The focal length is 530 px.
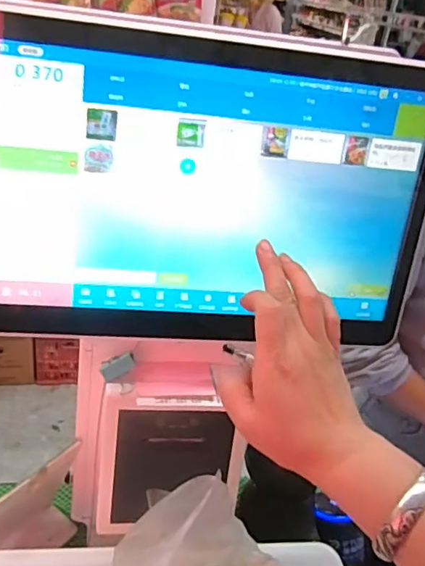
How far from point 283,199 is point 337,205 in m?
0.048

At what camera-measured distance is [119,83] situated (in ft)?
1.228

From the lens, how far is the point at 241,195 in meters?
0.421

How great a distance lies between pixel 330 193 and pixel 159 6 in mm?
2035

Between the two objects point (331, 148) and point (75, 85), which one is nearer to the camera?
point (75, 85)

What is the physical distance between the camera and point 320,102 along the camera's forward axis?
16.07 inches

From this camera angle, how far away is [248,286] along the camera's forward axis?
1.439 feet

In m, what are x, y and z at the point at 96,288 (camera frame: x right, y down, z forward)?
(-0.094, 0.004, 0.421)

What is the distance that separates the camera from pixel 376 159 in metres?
0.432

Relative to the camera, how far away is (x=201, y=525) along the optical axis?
1.424 ft

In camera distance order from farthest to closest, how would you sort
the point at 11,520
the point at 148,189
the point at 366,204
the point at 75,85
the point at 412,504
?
the point at 11,520
the point at 366,204
the point at 148,189
the point at 75,85
the point at 412,504

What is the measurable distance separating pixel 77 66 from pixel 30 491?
410mm

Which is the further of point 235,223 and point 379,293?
point 379,293

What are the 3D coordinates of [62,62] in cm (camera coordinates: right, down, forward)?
(-10.4, -15.3, 36.2)

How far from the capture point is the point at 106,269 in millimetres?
419

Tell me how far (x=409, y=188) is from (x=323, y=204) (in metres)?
0.072

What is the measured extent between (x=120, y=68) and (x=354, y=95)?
0.177 metres

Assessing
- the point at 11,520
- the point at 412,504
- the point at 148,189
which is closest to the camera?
the point at 412,504

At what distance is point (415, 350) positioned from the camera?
0.828m

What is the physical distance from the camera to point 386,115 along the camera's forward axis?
0.422m

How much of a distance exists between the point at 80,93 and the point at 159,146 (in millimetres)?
67

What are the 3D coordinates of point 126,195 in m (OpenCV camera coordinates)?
(-0.066, -0.067, 0.404)
